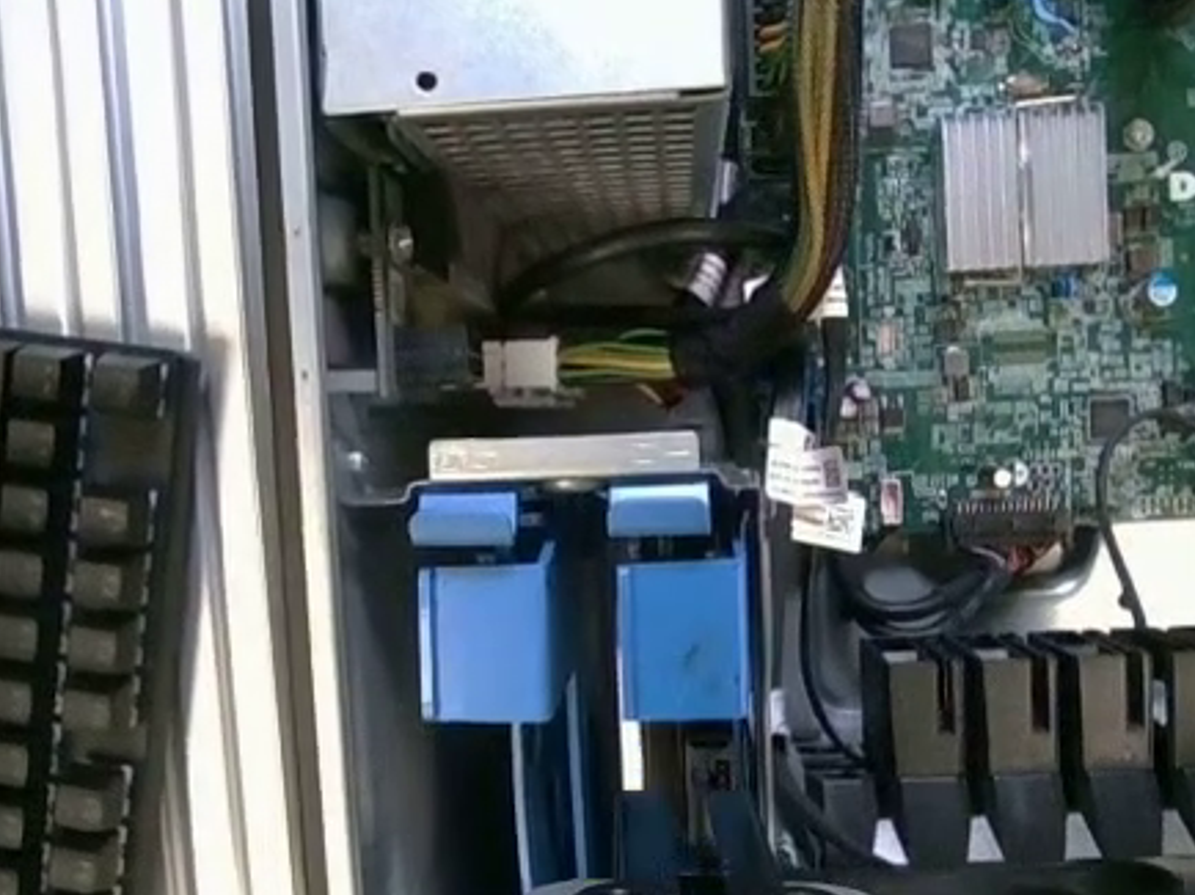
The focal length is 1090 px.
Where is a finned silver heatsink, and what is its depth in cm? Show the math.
Pixel: (1025, 166)
Endpoints: (941, 194), (1106, 187)
Span in pixels = √((1106 − 941)² + (194 − 187)²) = 165 px
Physical span ≈ 4.4 cm
Distance = focal length × physical span / span in pixels = 1090 × 4.4 / 165 = 29.1 cm
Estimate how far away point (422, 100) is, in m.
0.167
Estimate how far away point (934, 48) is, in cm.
30.2
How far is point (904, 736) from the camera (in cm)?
24.0
